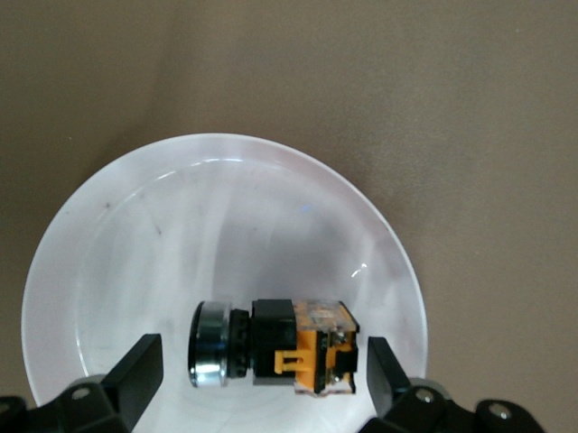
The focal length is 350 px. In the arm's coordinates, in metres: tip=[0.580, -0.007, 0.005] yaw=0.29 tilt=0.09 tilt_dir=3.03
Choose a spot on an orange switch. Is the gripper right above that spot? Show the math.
Orange switch: at (275, 346)
Where the gripper would land: (268, 344)
Gap right in the image ≈ 0.007 m
Gap up in the image ≈ 0.012 m
Image right, in the arm's axes = (cos(yaw), sin(yaw)) = (cos(0.29), sin(0.29)) = (0.958, 0.286)
Image up, in the arm's axes = (-sin(yaw), cos(yaw)) = (-0.286, 0.958)
Move = gap right · image right + gap up · image up = 0.007 · (0.958, 0.286) + 0.012 · (-0.286, 0.958) = (0.003, 0.013) m
Target = tip + move = (0.580, -0.007) + (0.003, 0.013) = (0.583, 0.006) m
Length of the move = √(0.003² + 0.013²) = 0.013 m
Lined up (within 0.02 m)? 0.013 < 0.02, so yes
